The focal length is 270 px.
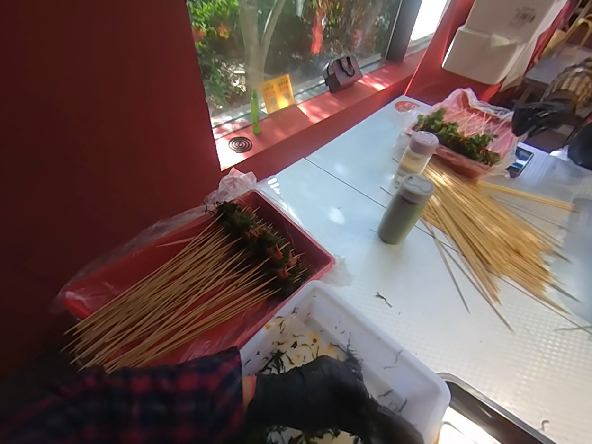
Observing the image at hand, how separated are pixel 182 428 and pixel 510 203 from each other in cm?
84.7

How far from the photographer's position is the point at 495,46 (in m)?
1.21

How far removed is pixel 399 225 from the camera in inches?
21.93

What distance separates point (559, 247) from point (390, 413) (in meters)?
0.63

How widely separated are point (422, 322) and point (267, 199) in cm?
39.3

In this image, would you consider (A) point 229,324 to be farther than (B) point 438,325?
No

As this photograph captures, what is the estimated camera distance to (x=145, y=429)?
253 mm

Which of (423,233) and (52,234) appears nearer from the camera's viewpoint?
(52,234)

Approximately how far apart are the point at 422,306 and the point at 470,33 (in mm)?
1394

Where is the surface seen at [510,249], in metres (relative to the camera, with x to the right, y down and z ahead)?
(0.476, 0.061, 0.592)

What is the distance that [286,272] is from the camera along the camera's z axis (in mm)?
465

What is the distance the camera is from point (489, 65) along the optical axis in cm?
126.4

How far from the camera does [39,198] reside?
1.208 ft

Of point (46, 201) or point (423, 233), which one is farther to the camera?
point (423, 233)

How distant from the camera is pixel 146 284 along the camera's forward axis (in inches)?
18.22

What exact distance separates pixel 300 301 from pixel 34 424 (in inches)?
11.99

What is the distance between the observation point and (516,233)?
2.048 ft

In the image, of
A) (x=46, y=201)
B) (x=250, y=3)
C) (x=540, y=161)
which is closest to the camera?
(x=46, y=201)

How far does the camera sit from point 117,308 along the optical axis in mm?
439

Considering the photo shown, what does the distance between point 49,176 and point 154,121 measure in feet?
0.79

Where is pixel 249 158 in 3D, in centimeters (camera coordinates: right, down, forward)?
(-20.9, -28.5, 119.5)

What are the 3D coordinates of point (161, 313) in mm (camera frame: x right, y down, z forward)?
(-223, 151, 442)

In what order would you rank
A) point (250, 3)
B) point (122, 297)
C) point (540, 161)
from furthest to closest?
point (250, 3), point (540, 161), point (122, 297)
